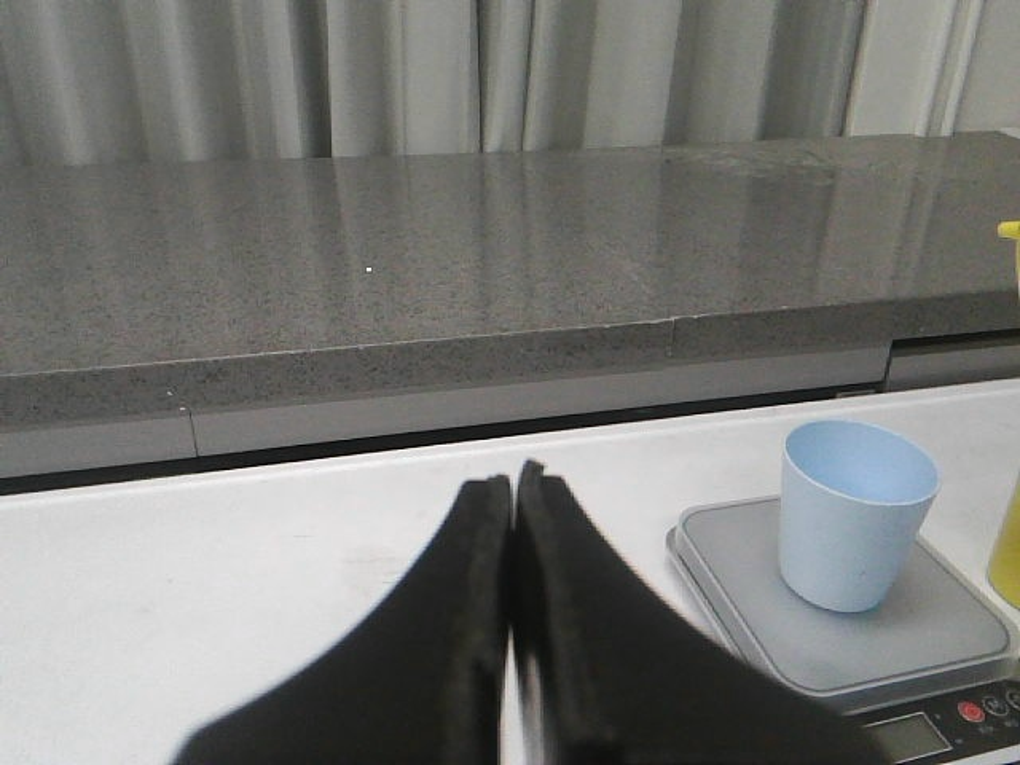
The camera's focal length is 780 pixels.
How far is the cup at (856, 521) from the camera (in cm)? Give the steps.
Physical size: about 9.9 cm
Endpoints: (847, 610), (866, 423)
Size in the image = sqrt((866 - 847)^2 + (610 - 423)^2) = 188 px
Depth = focal length * physical size / size in the image = 780 * 9.9 / 188 = 41.1 cm
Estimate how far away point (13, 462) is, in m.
0.57
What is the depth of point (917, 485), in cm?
39.9
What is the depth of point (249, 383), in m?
0.57
